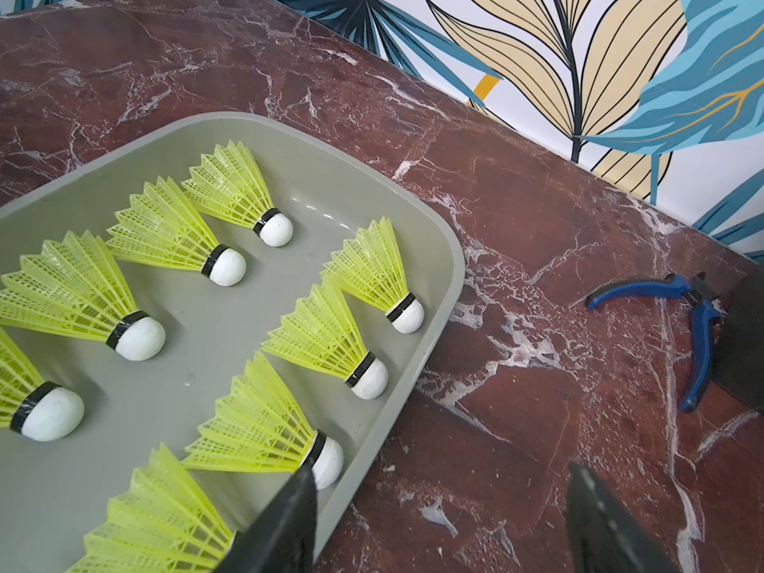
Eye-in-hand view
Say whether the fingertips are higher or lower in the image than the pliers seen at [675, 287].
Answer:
Lower.
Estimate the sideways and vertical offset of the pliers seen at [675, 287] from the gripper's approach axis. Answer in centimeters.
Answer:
22.0cm right and 10.2cm down.
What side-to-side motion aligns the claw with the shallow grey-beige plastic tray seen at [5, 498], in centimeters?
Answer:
23.1cm left.
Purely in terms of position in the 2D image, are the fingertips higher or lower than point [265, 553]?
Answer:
Higher.
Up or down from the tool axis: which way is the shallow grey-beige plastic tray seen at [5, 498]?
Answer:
Down.
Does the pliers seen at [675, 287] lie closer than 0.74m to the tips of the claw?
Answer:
Yes.
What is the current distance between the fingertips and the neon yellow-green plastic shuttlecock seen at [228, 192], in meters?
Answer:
0.285m.
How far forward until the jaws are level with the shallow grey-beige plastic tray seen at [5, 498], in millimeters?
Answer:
70mm.
